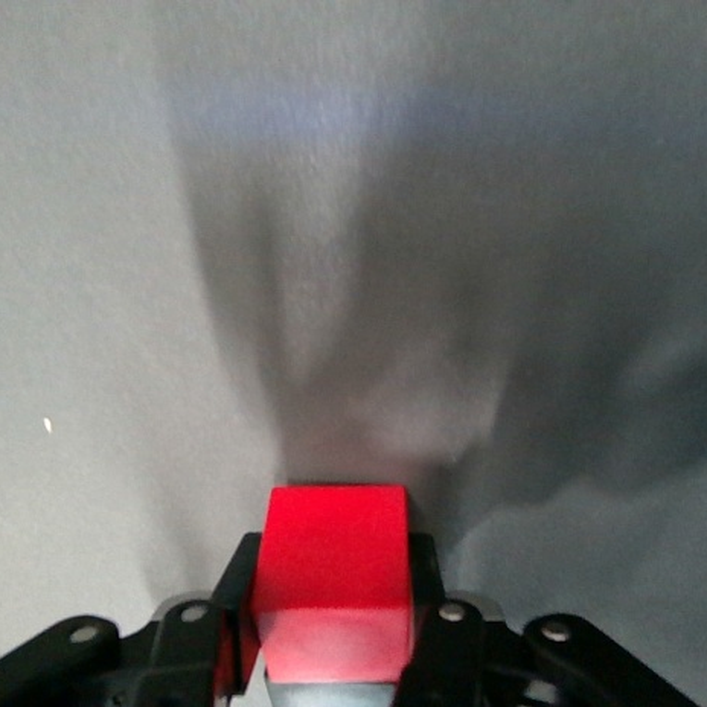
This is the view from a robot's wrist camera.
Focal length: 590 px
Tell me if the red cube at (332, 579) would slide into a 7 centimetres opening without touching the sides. yes
